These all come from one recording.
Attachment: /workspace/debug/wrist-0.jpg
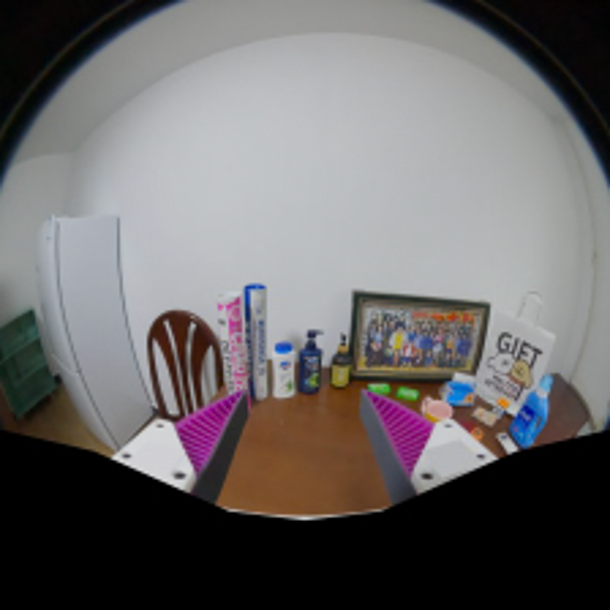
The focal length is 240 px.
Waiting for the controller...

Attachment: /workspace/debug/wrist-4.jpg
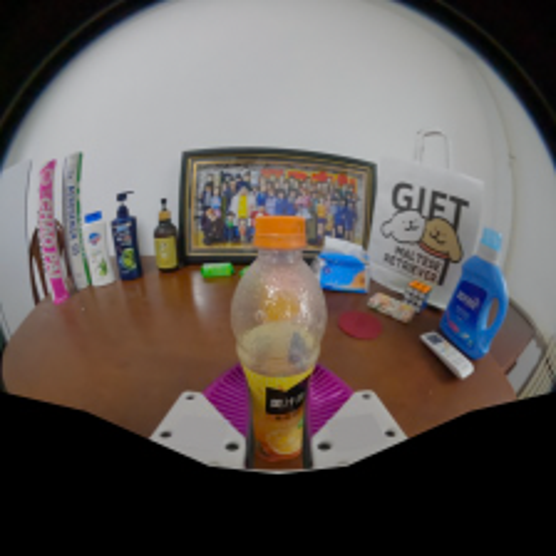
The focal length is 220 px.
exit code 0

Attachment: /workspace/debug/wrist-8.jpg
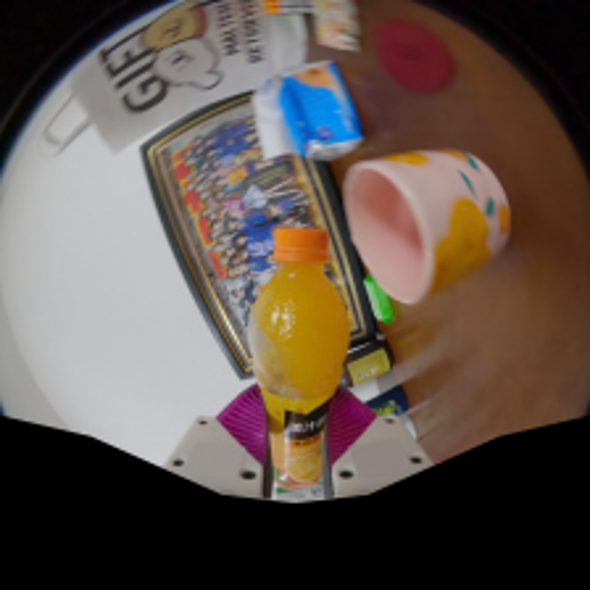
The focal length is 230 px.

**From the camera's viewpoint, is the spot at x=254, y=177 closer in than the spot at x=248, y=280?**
Yes

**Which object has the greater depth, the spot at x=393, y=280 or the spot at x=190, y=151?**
The spot at x=190, y=151 is more distant.

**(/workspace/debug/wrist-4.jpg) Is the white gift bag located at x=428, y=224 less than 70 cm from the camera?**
Yes

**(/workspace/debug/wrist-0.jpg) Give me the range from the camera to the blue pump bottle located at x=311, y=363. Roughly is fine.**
80 cm, roughly.

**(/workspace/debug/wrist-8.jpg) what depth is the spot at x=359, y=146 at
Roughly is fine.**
Maybe 25 cm.

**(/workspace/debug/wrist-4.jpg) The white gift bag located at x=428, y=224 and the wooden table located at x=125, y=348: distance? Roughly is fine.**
Around 69 cm, point to point.

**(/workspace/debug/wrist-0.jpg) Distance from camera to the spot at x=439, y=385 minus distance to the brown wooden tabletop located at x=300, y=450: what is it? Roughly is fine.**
It's 27 cm farther away.

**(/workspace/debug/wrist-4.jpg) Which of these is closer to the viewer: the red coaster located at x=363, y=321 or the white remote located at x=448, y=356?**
The white remote.

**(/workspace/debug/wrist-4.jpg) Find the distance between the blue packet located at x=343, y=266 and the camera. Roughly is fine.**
It's 52 cm away.

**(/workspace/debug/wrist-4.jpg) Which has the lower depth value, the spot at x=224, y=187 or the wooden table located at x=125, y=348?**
Looks like the wooden table located at x=125, y=348.

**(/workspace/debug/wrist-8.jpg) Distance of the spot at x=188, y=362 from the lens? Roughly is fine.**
Roughly 60 cm.

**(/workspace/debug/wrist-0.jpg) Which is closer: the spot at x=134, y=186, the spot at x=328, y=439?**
Should be the spot at x=328, y=439.

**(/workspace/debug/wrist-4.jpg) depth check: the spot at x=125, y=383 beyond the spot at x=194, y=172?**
No

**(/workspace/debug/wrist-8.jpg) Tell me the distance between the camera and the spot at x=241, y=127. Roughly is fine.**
It's about 36 cm away.

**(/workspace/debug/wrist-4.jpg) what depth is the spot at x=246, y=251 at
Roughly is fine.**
64 cm from the camera.

